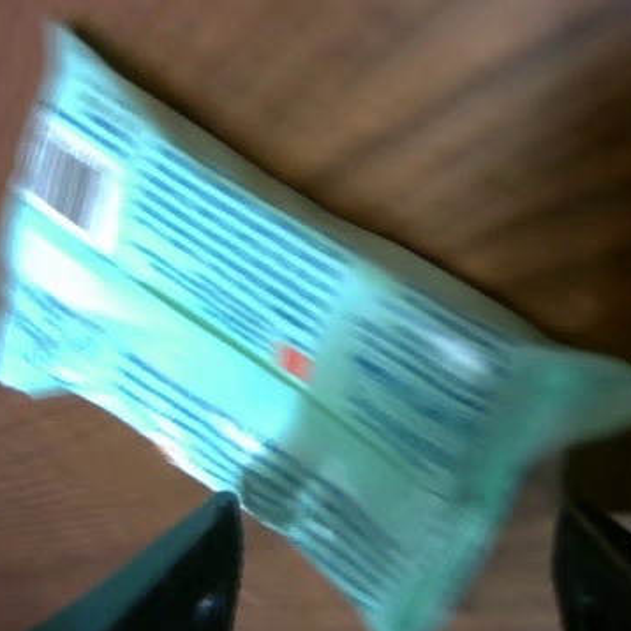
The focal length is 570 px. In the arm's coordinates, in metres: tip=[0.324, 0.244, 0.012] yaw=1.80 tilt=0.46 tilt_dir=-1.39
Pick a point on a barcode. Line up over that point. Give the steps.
Barcode: pixel (66, 177)
Spot straight below the gripper: (422, 484)
Error right in the image: about -0.080 m
Error up in the image: about 0.048 m
Image right, in the arm's axes = (cos(yaw), sin(yaw)) = (cos(1.80), sin(1.80)) = (-0.227, 0.974)
Image up, in the arm's axes = (-sin(yaw), cos(yaw)) = (-0.974, -0.227)
Move = error right * image right + error up * image up = -0.080 * (-0.227, 0.974) + 0.048 * (-0.974, -0.227) = (-0.029, -0.089) m
New position = tip + move = (0.324, 0.244) + (-0.029, -0.089) = (0.295, 0.155) m
Length of the move = sqrt((-0.029)^2 + (-0.089)^2) = 0.094 m
Lined up already (within 0.02 m)? 0.094 >= 0.02, so no
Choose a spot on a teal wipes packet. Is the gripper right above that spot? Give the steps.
Teal wipes packet: pixel (326, 378)
Spot straight below the gripper: (422, 484)
Error right in the image: about -0.019 m
Error up in the image: about 0.018 m
Image right, in the arm's axes = (cos(yaw), sin(yaw)) = (cos(1.80), sin(1.80)) = (-0.227, 0.974)
Image up, in the arm's axes = (-sin(yaw), cos(yaw)) = (-0.974, -0.227)
Move = error right * image right + error up * image up = -0.019 * (-0.227, 0.974) + 0.018 * (-0.974, -0.227) = (-0.013, -0.023) m
New position = tip + move = (0.324, 0.244) + (-0.013, -0.023) = (0.311, 0.221) m
Length of the move = sqrt((-0.013)^2 + (-0.023)^2) = 0.026 m
Lined up (within 0.02 m)? 0.026 >= 0.02, so no
